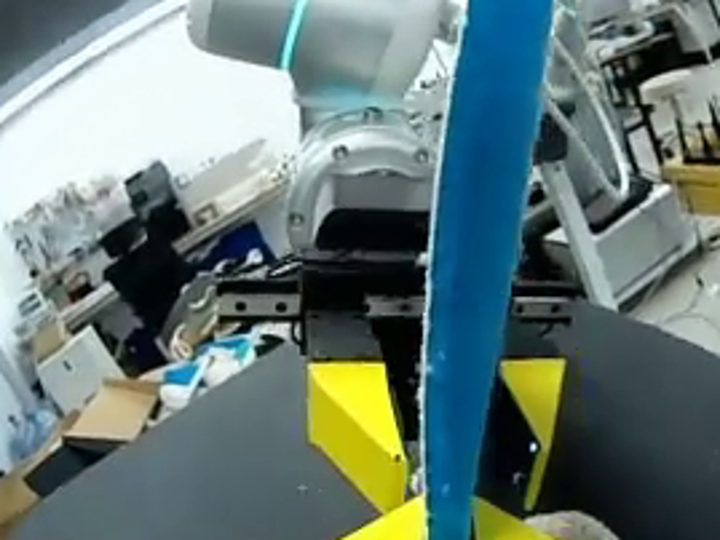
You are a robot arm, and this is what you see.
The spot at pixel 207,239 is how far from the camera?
435.0 centimetres.
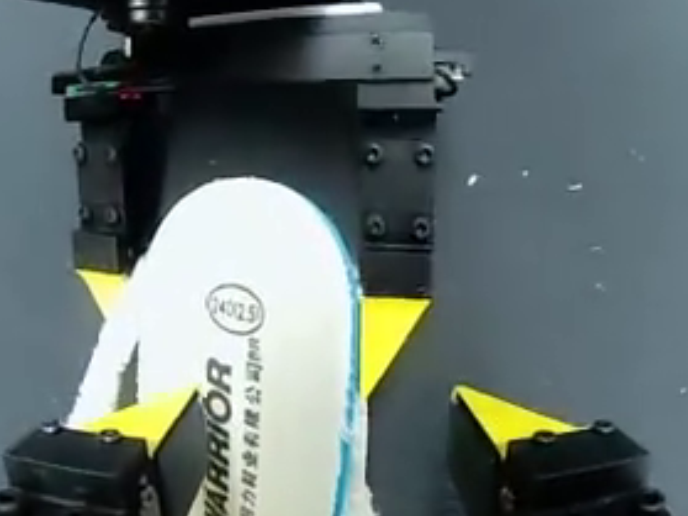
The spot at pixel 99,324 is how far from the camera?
18.1 centimetres.
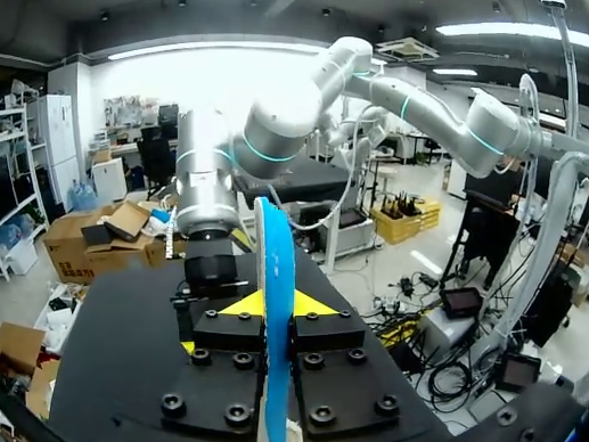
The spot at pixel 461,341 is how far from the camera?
91.0 centimetres.
